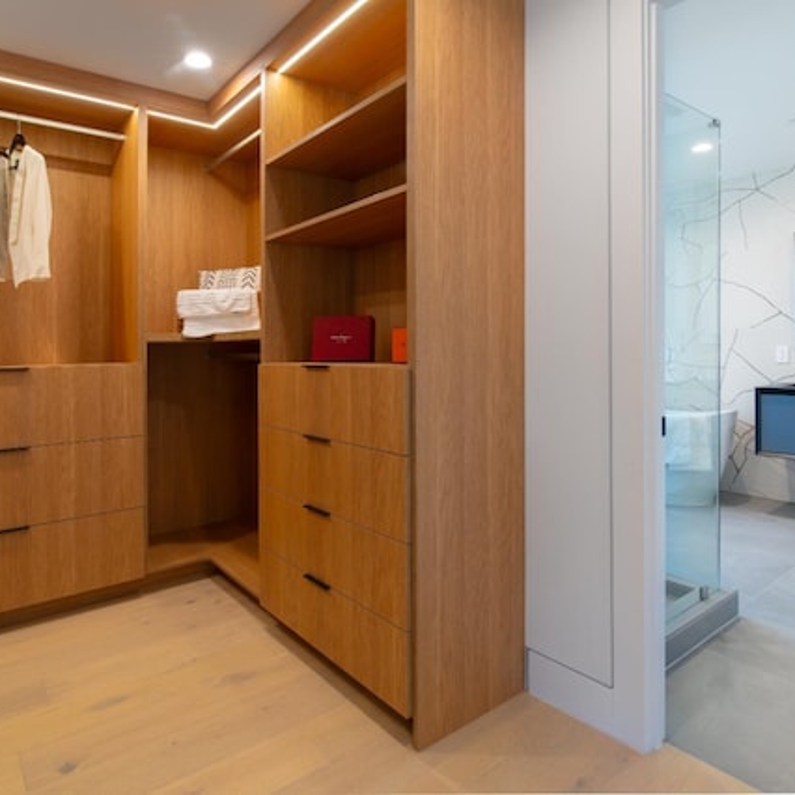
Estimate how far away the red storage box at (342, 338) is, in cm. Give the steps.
Edge pixels: (311, 338), (374, 338)
Real size ≈ 22.9 cm
Apparent size = 374 - 311 = 63 px
Focal length ≈ 580 px
Depth = focal length · real size / apparent size = 580 · 22.9 / 63 = 210.8 cm
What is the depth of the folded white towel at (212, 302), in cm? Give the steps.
Edge pixels: (175, 304), (257, 300)
Real size ≈ 37.6 cm
Apparent size = √((257 - 175)² + (304 - 300)²) = 82 px
Depth = focal length · real size / apparent size = 580 · 37.6 / 82 = 266.0 cm
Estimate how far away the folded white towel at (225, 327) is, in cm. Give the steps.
Edge pixels: (180, 329), (260, 324)
Real size ≈ 37.1 cm
Apparent size = √((260 - 180)² + (329 - 324)²) = 80 px
Depth = focal length · real size / apparent size = 580 · 37.1 / 80 = 269.0 cm
